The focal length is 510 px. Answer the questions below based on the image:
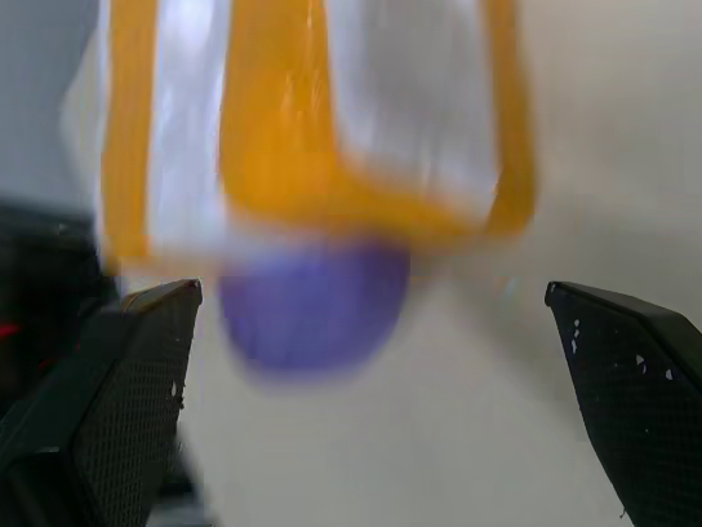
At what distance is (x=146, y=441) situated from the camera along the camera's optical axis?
0.07m

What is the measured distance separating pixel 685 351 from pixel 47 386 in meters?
0.08

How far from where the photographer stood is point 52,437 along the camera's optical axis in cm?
5.4

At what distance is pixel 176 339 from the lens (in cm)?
8.7

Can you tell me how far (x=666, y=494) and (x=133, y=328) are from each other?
76 millimetres

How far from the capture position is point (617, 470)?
0.08 meters

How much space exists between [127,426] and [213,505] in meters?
0.26

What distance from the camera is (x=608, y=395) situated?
83 millimetres

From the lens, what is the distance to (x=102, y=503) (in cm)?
5.9

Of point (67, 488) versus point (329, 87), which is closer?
point (67, 488)

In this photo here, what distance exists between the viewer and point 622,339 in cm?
7.9

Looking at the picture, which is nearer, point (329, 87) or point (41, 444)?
point (41, 444)

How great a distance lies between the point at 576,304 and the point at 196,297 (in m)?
0.07

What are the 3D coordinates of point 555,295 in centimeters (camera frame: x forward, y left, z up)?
(10.0, -3.9, -0.6)

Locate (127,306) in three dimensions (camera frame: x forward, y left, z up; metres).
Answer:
(0.077, 0.035, -0.007)

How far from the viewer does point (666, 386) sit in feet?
0.23

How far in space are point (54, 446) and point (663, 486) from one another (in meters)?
0.08

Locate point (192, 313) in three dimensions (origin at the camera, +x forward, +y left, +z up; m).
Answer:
(0.097, 0.030, -0.010)

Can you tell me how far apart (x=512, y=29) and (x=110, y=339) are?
0.18 meters

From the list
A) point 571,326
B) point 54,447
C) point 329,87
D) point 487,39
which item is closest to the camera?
point 54,447

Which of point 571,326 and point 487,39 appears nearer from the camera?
point 571,326

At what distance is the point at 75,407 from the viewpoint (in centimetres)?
5.7

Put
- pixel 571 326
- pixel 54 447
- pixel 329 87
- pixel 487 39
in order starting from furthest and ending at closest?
pixel 487 39
pixel 329 87
pixel 571 326
pixel 54 447
